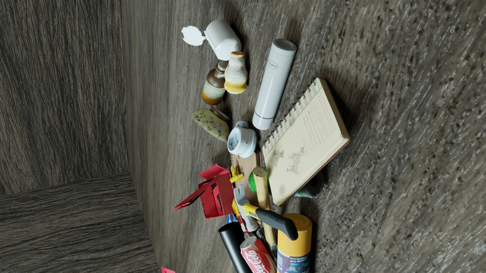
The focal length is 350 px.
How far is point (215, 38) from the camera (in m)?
0.922
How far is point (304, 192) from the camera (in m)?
0.758
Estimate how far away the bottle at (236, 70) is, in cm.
93.3
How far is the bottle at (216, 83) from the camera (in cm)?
105.5
